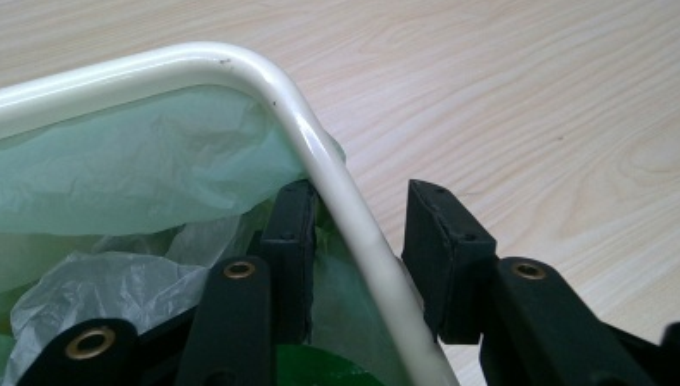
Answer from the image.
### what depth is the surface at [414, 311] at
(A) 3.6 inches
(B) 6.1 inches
(A)

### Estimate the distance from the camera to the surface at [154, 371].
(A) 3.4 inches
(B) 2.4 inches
(B)

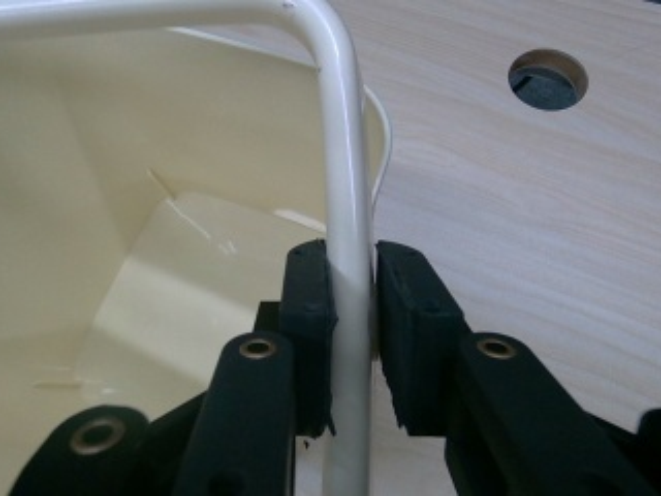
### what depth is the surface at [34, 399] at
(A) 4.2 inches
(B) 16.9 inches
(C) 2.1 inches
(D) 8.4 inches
(D)

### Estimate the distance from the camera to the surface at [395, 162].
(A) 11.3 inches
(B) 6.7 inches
(A)

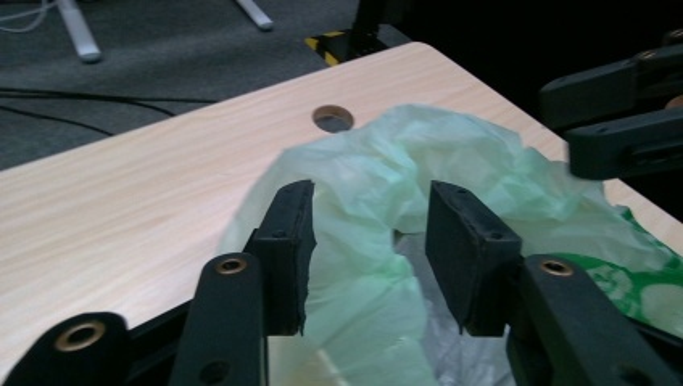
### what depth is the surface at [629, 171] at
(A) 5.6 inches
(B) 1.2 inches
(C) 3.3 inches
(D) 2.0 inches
(A)

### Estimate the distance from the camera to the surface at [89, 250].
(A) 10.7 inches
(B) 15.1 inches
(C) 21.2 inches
(A)

